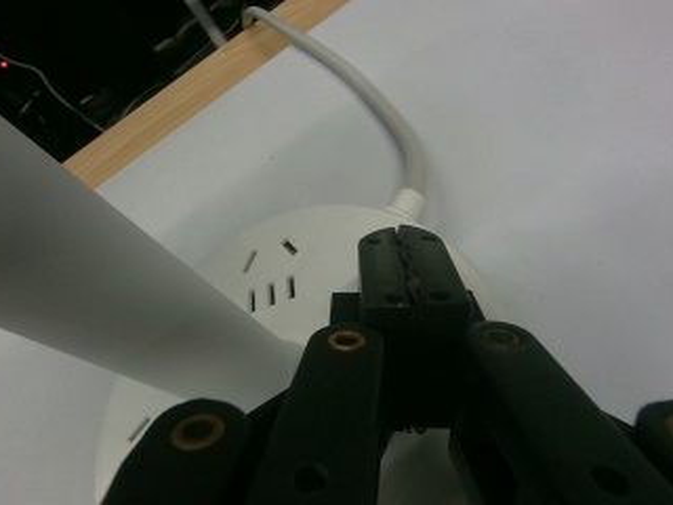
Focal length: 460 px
How far back from the lens is pixel x=442, y=312? Answer: 8 centimetres.
Along the viewing direction, how far away is pixel x=226, y=388? Answer: 8 centimetres.
Pixel x=280, y=203 is how far from the camera? Answer: 20 centimetres.
Which is at a greater distance from the camera, pixel x=373, y=221 or pixel x=449, y=165? Answer: Pixel x=449, y=165.
Depth to pixel x=600, y=192, please. Answer: 14 centimetres.
Guess how far pixel x=520, y=173 is from the lens. Answer: 16 centimetres.
